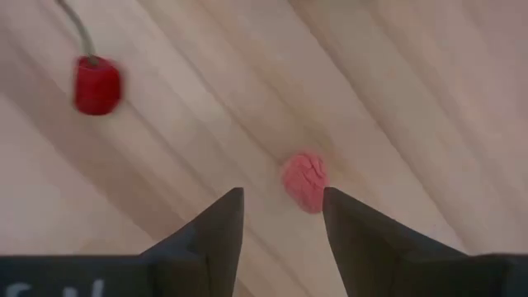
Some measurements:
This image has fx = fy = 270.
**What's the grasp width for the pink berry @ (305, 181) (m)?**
Around 0.024 m.

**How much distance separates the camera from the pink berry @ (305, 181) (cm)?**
Around 14.2 cm.

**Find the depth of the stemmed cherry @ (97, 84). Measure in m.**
Around 0.130 m.

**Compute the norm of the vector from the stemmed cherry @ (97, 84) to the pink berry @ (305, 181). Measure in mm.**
Around 115 mm.

